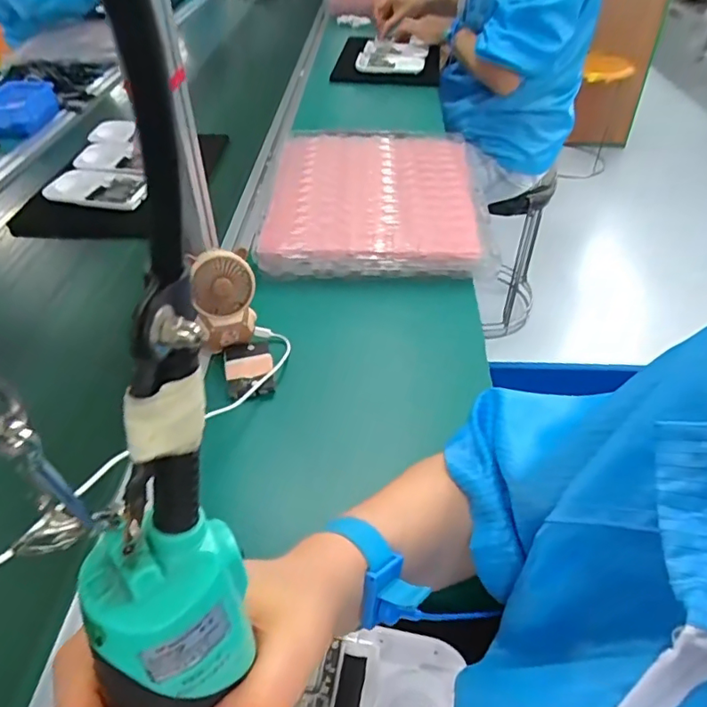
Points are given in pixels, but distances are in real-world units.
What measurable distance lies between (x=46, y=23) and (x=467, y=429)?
1.51 meters

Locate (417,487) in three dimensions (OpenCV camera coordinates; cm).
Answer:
(4.0, 8.5, 33.7)

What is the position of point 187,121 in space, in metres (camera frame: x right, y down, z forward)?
(-0.144, -0.200, 0.460)

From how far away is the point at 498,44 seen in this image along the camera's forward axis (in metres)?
1.01

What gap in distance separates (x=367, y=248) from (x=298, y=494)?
1.091 feet

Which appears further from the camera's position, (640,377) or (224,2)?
(224,2)

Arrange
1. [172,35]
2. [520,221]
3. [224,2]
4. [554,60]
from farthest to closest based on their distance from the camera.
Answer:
1. [224,2]
2. [520,221]
3. [554,60]
4. [172,35]

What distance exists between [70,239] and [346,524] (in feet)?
2.17

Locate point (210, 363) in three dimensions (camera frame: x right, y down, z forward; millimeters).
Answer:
(-150, 11, 556)

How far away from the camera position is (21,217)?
74.2 centimetres

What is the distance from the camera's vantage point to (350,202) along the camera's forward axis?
0.73m

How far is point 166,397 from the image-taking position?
114mm

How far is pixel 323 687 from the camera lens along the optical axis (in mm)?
332

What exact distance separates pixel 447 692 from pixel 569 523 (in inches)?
6.38

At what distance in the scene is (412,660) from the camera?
34.5 cm

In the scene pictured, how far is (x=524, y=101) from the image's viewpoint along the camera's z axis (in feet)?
3.70

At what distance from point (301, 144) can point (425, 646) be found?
2.387 feet

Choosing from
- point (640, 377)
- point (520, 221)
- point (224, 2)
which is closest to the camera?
point (640, 377)

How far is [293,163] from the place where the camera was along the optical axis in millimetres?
802

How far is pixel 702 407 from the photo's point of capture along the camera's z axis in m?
0.23

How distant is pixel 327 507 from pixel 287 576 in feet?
1.64

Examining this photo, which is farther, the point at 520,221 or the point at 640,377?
the point at 520,221

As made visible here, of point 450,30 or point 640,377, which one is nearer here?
point 640,377
